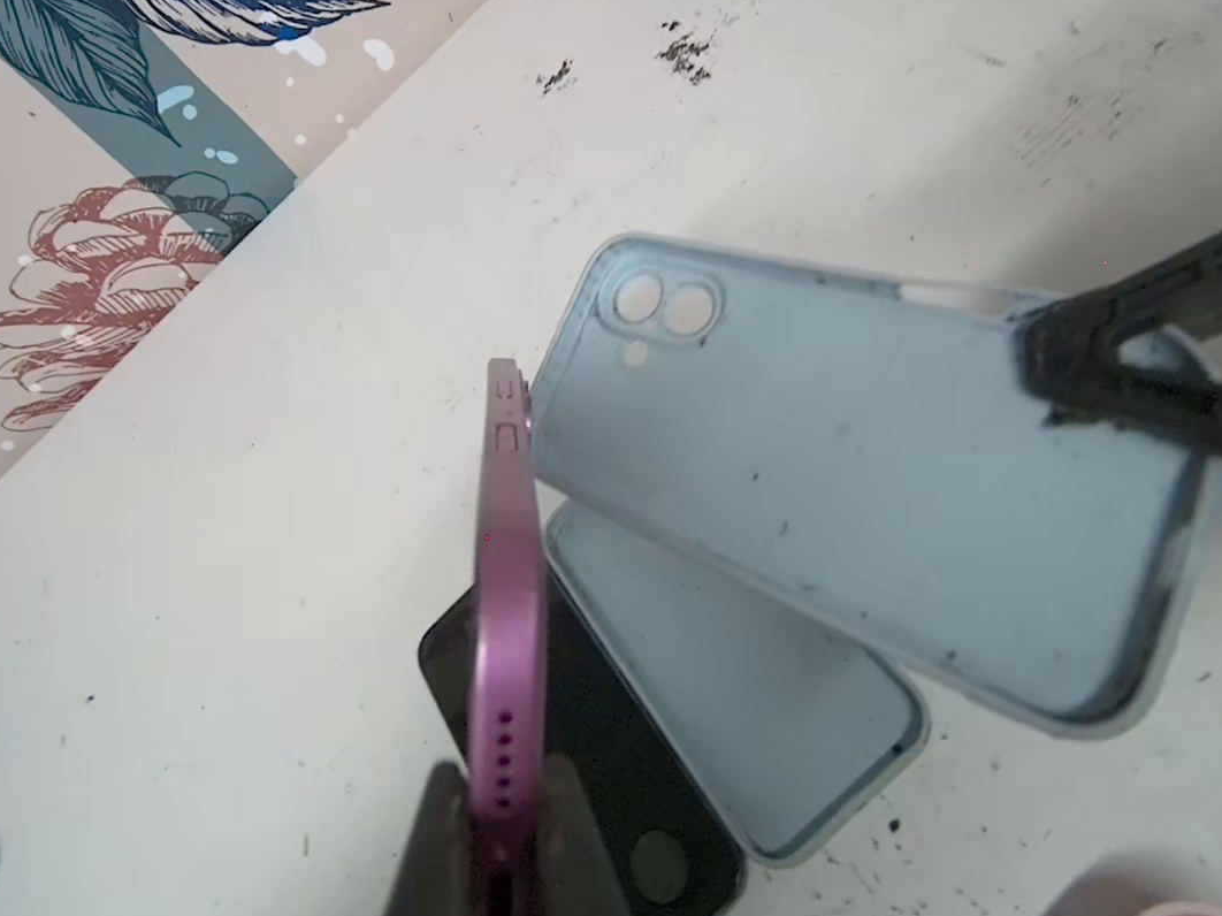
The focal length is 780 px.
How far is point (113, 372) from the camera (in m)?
0.632
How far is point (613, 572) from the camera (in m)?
0.329
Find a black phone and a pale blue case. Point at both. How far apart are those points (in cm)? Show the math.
Black phone: at (680, 863), depth ≈ 26.1 cm
Pale blue case: at (818, 436), depth ≈ 17.8 cm
Gap in the image plane ≈ 14.3 cm
Depth gap = 26.1 − 17.8 = 8.3 cm
Straight-line distance = √(gap in the image plane² + depth gap²) = √(14.3² + 8.3²) = 16.5 cm
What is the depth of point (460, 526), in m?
0.380
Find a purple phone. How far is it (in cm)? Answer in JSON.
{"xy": [512, 565], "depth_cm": 8.5}
